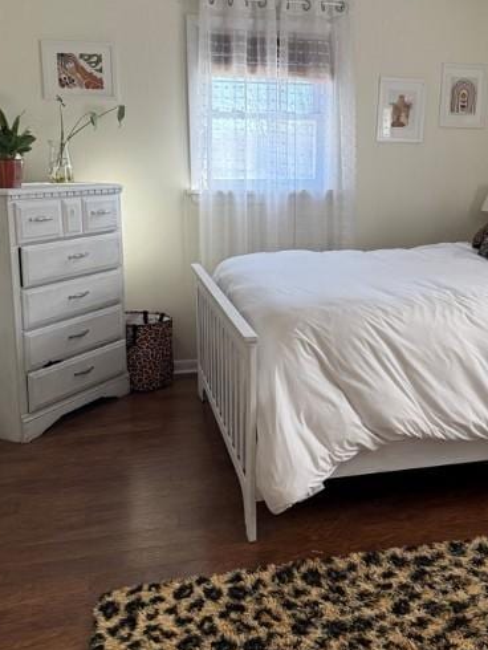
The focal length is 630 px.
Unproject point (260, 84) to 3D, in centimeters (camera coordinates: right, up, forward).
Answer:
(10, 152, 389)

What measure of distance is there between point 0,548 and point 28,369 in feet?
3.39

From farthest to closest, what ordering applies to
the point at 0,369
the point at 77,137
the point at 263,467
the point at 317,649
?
1. the point at 77,137
2. the point at 0,369
3. the point at 263,467
4. the point at 317,649

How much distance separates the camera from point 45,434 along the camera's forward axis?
332 centimetres

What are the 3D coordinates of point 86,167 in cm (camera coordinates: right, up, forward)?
(-95, 97, 390)

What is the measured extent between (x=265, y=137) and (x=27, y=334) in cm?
188

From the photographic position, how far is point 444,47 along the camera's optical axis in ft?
13.5

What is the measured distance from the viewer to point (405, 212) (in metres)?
4.36

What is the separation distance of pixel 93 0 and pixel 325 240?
2043 mm

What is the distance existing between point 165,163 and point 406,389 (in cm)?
239

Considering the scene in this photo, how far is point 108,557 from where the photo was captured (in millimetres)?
2267

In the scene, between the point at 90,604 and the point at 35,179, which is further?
the point at 35,179

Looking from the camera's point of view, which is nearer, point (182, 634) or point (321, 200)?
point (182, 634)

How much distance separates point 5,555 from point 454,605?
4.88 ft

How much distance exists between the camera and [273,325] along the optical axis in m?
2.24

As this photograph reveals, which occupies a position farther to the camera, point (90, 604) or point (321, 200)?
point (321, 200)

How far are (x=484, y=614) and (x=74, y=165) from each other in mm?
3215

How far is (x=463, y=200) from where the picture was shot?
441 cm

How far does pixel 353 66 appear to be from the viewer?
4.01 meters

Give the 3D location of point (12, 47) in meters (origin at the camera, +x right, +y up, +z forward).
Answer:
(-1.33, 1.61, 3.67)

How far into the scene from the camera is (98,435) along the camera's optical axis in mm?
3295

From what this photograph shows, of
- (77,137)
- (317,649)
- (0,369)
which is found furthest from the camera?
(77,137)

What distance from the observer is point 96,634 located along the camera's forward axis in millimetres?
1891
